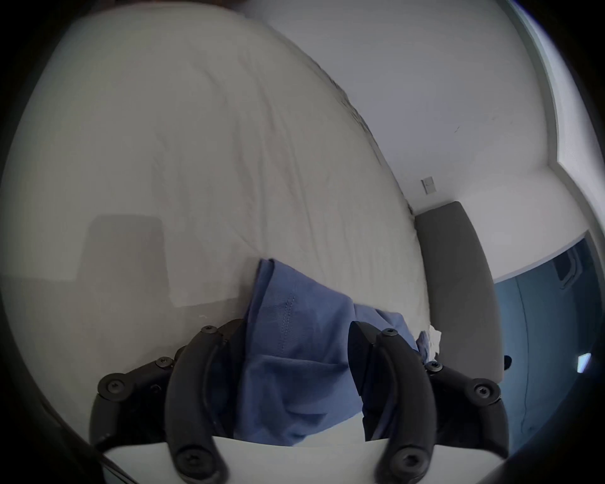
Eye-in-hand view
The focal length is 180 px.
With the spot at 178,141 set to zero depth, the spot at 443,295 sits at 835 millimeters.
Of the pair the spot at 253,208 and the spot at 161,184, the one farther out is the spot at 253,208.
Between the spot at 443,295 and the spot at 218,265, the distance is 1335 millimeters.
The distance between the camera and the spot at 420,191 comes out to 1307 millimeters.
In this image, the depth of the spot at 192,134 is roughly 100 millimeters.
